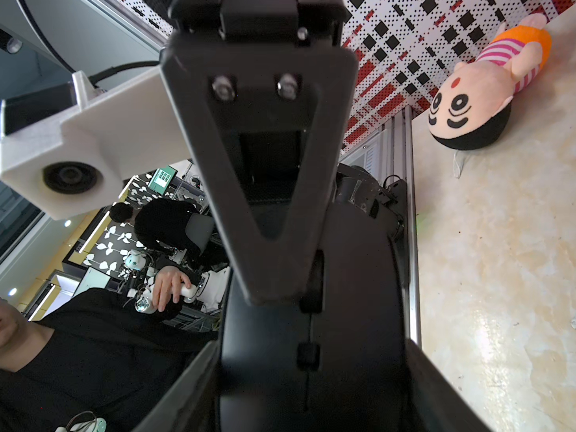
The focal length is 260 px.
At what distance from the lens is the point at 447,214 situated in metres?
0.380

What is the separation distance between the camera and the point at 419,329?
1.118 ft

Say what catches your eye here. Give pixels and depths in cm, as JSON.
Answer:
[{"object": "black oval mouse", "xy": [310, 346], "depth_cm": 7.7}]

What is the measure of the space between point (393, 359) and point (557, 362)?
0.266 meters

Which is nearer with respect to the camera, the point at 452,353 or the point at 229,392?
the point at 229,392

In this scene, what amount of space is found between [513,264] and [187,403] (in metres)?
0.348

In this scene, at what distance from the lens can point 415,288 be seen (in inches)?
14.63

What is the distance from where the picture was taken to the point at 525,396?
228 millimetres

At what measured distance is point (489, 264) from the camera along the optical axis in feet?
0.987

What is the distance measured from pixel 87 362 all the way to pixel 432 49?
128.9 centimetres

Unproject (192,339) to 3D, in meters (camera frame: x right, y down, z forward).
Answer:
(-0.387, 0.472, 1.130)

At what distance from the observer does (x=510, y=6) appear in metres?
0.415

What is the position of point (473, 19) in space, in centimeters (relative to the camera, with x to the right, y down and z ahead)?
(33.3, -32.8, 44.3)

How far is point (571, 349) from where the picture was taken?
0.704ft

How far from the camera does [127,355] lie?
3.300ft

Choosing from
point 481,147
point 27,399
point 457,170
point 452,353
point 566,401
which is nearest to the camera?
point 566,401

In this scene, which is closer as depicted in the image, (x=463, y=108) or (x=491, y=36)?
(x=463, y=108)

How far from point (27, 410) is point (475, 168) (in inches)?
48.79
